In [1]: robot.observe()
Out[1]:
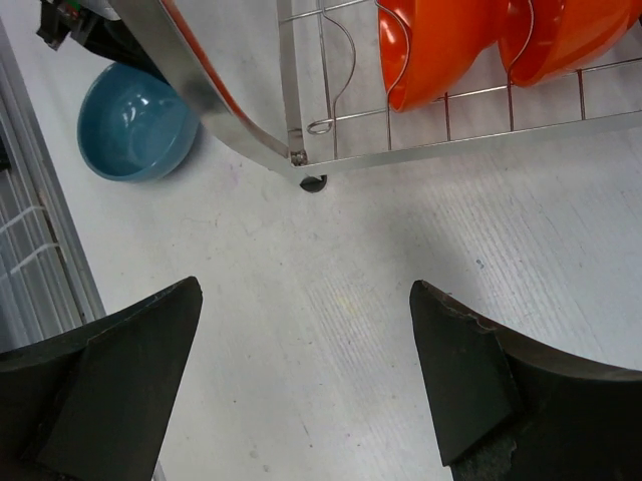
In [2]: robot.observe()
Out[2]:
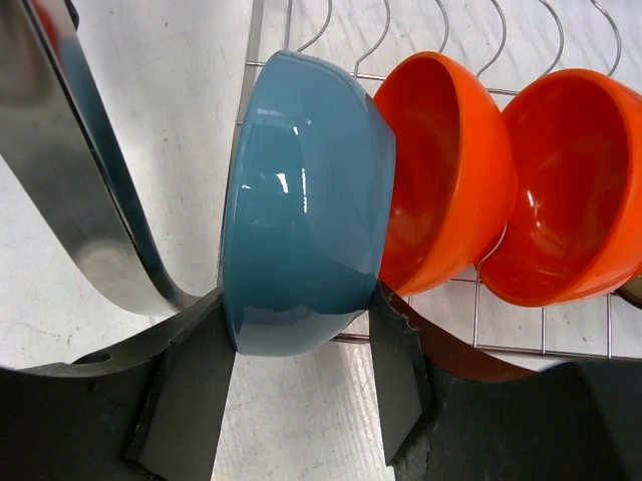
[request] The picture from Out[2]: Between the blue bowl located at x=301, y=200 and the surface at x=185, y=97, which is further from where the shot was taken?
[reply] The more distant is the surface at x=185, y=97.
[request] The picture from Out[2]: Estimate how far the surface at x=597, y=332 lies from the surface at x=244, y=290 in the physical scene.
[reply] Somewhere around 267 millimeters.
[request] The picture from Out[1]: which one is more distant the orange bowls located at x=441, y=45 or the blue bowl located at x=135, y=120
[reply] My answer is the blue bowl.
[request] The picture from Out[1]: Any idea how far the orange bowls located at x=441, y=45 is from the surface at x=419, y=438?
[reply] Close to 268 millimeters.
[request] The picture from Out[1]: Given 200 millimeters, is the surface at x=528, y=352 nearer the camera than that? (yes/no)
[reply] Yes
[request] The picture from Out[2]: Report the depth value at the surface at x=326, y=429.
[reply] Close to 248 millimeters.
